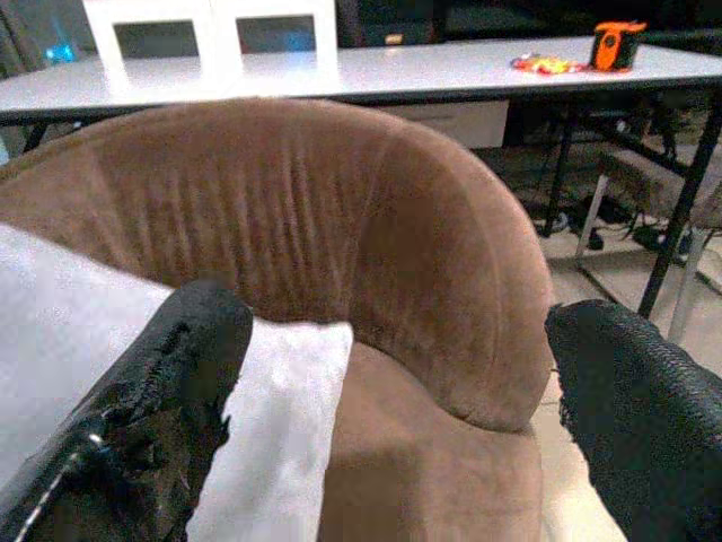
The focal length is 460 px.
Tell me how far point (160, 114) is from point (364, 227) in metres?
0.378

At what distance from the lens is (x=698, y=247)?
1091 millimetres

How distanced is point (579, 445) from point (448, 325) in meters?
0.503

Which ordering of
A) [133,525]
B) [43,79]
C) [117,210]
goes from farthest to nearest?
[43,79] → [117,210] → [133,525]

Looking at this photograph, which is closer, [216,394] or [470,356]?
[216,394]

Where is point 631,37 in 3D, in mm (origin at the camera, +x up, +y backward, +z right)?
(448, -893, 532)

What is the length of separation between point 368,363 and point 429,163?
12.39 inches

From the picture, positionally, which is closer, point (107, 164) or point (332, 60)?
point (107, 164)

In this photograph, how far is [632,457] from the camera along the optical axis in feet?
0.247

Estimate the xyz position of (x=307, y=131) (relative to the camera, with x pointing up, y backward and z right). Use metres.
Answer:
(0.212, -0.719, -0.080)

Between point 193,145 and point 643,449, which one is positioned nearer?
point 643,449

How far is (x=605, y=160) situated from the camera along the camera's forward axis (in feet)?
4.470

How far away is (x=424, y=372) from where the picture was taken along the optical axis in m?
0.656

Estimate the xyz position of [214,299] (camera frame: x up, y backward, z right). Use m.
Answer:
(-0.006, -0.088, -0.027)

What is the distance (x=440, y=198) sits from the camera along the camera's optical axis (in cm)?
61.2

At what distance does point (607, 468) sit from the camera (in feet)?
0.269

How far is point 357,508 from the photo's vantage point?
0.504 meters

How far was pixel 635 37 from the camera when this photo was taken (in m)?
0.895

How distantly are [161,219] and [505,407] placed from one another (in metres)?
0.559

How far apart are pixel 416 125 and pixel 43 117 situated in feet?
2.141

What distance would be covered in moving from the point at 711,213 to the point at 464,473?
90.2 centimetres

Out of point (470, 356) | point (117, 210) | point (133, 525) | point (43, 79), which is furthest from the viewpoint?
point (43, 79)

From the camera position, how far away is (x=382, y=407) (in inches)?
24.88
